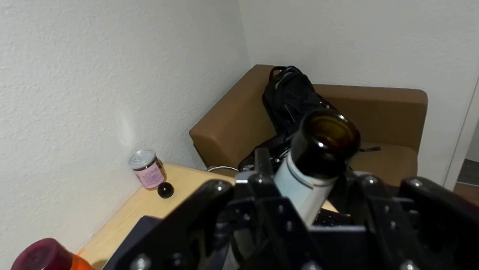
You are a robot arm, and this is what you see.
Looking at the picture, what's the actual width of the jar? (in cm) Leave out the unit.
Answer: 8.3
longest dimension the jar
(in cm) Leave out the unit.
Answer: 13.0
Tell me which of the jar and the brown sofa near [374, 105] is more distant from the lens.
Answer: brown sofa
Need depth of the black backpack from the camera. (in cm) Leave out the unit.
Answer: 113.3
